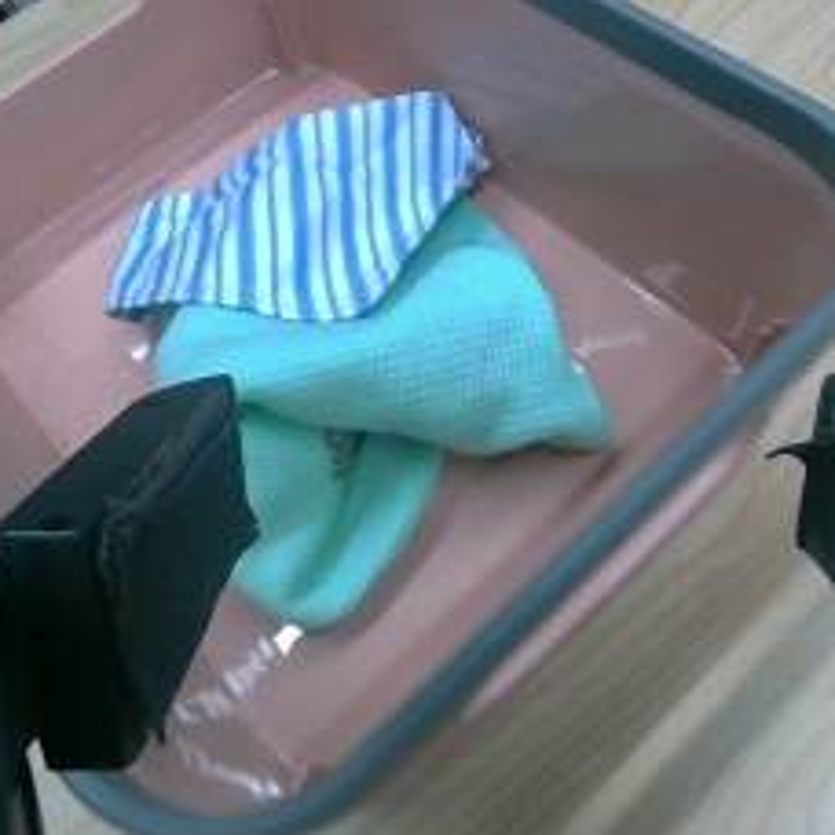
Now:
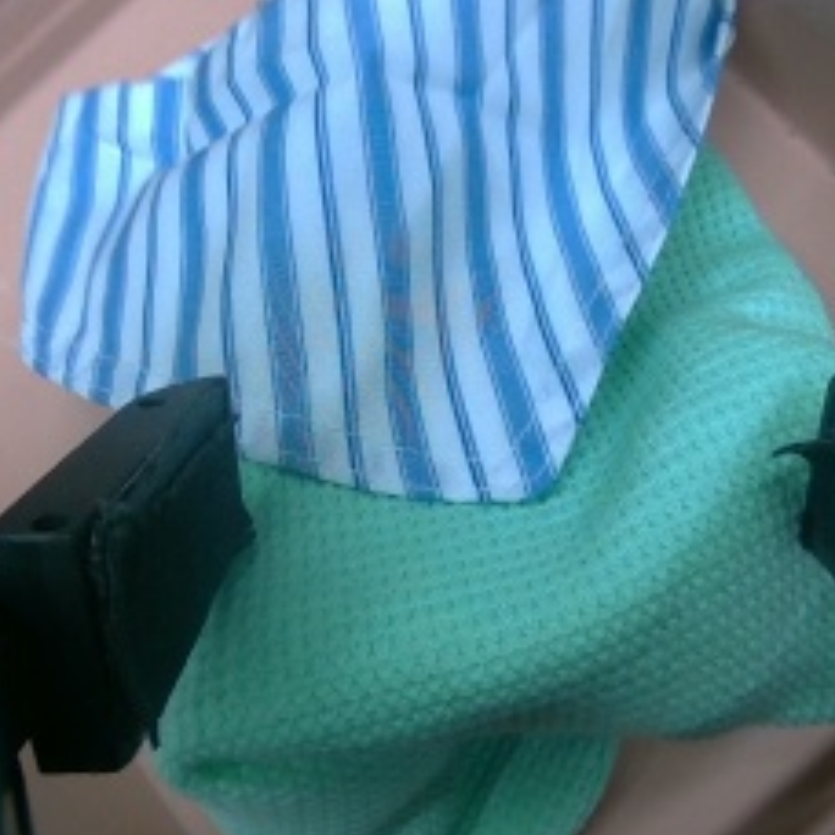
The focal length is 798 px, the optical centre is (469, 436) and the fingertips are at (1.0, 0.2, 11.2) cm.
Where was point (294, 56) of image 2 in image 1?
[261, 158]
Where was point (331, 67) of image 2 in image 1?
[277, 158]
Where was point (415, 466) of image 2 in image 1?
[305, 308]
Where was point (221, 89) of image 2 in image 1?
[225, 180]
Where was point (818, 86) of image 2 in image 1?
[533, 185]
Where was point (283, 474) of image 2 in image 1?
[239, 310]
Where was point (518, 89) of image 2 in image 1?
[371, 174]
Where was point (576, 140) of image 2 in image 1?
[394, 191]
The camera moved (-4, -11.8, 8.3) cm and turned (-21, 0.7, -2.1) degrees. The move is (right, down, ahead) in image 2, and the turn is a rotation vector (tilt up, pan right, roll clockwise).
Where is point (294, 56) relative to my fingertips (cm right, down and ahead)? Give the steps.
Same point in image 1: (261, 158)
Lens distortion: small
Without the rotation = (261, 158) rotated by (21, -0.7, 2.1) degrees = (218, -251)
Disparity in y = -251 - 56 = -307 px
Pixels from centre = -251 - 436 = -687 px
Depth = (focal length × move down - pixels from centre × move ahead) / disparity = (798 × (-11.8) - (-687) × 8.3) / (-307) = (-9416.4 - (-5702.1)) / (-307) = -3714.3 / (-307) = 12.1 cm
Right of the camera = (x - centre x) × depth / focal length = (294 - 469) × 12.1 / 798 = -2.7 cm
Down from the camera = (y - centre y) × depth / focal length = (56 - 436) × 12.1 / 798 = -5.8 cm
From the fingertips = (right, down, depth) - fingertips = (-2.7, -5.8, 12.1) - (1.0, 0.2, 11.2) = (-3.7, -6.0, 0.9) cm
Is that point where the fingertips would close? no
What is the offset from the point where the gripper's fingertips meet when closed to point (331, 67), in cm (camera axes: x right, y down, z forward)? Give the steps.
Same point in image 1: (277, 158)
Lens distortion: small
Without the rotation = (277, 158) rotated by (21, -0.7, 2.1) degrees = (238, -250)
Disparity in y = -250 - 67 = -317 px
Pixels from centre = -250 - 436 = -686 px
Depth = (focal length × move down - pixels from centre × move ahead) / disparity = (798 × (-11.8) - (-686) × 8.3) / (-317) = (-9416.4 - (-5693.8)) / (-317) = -3722.6 / (-317) = 11.7 cm
Right of the camera = (x - centre x) × depth / focal length = (331 - 469) × 11.7 / 798 = -2.0 cm
Down from the camera = (y - centre y) × depth / focal length = (67 - 436) × 11.7 / 798 = -5.4 cm
From the fingertips = (right, down, depth) - fingertips = (-2.0, -5.4, 11.7) - (1.0, 0.2, 11.2) = (-3.0, -5.6, 0.5) cm
Is that point where the fingertips would close? no
